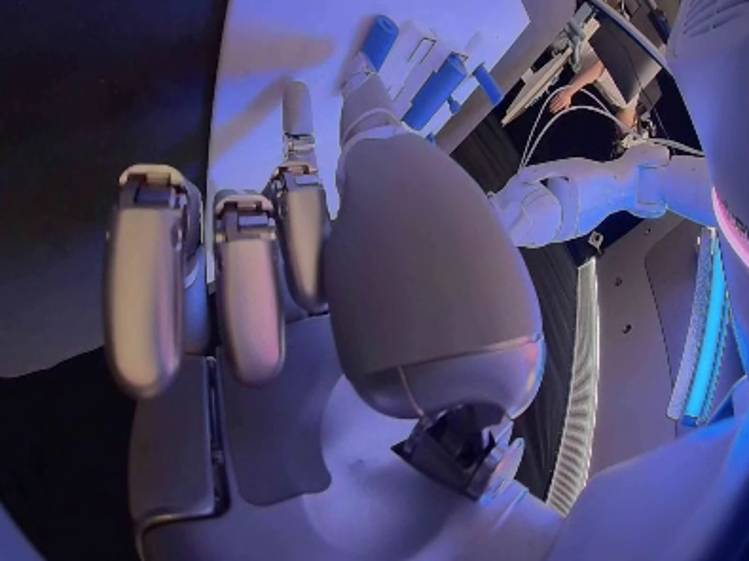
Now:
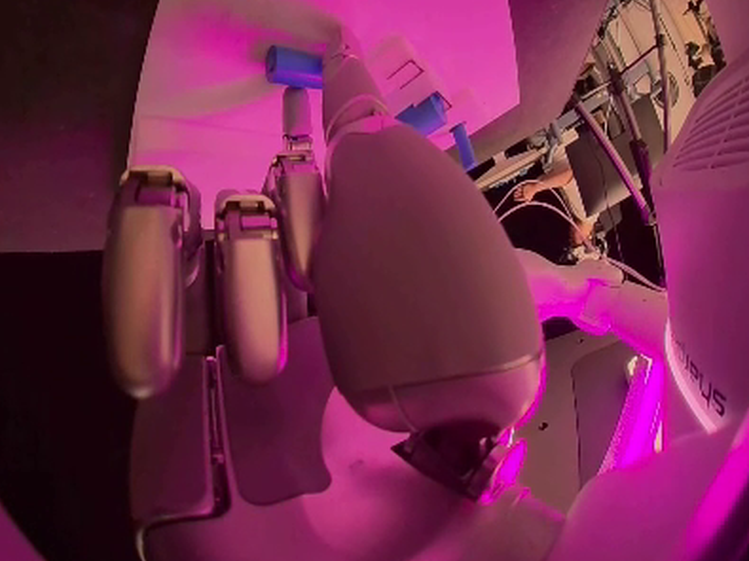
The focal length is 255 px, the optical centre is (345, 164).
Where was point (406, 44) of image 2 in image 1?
[417, 25]
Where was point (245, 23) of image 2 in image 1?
[287, 68]
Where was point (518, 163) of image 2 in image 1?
[547, 74]
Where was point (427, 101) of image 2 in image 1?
[445, 63]
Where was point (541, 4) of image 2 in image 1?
out of view
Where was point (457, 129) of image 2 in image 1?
[478, 71]
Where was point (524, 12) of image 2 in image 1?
out of view
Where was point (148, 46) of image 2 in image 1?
[213, 119]
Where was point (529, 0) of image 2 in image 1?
out of view
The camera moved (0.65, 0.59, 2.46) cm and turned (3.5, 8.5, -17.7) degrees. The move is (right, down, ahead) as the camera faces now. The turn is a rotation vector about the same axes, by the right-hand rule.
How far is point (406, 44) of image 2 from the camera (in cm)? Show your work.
Match in image 1: (417, 25)
Lens distortion: too large to triangulate
Estimated depth ≈ 13.4 cm
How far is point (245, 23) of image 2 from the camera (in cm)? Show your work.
Match in image 1: (287, 68)
Lens distortion: too large to triangulate
Estimated depth ≈ 9.4 cm
